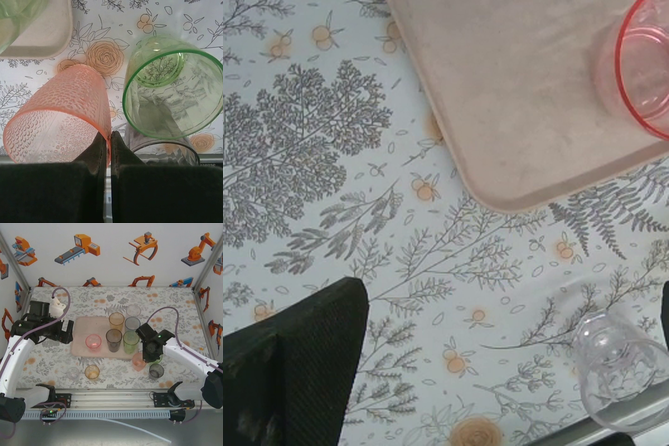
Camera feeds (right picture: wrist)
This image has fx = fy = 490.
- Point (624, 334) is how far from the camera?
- Looking through the camera, point (624, 334) is about 34.4 cm away.
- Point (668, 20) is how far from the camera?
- Looking through the camera, point (668, 20) is about 31.1 cm away.
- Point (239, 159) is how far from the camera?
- Looking through the camera, point (239, 159) is about 34.8 cm away.
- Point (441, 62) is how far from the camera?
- Looking through the camera, point (441, 62) is about 32.6 cm away.
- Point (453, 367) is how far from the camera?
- Looking through the camera, point (453, 367) is about 37.2 cm away.
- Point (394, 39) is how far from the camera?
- Looking through the camera, point (394, 39) is about 32.7 cm away.
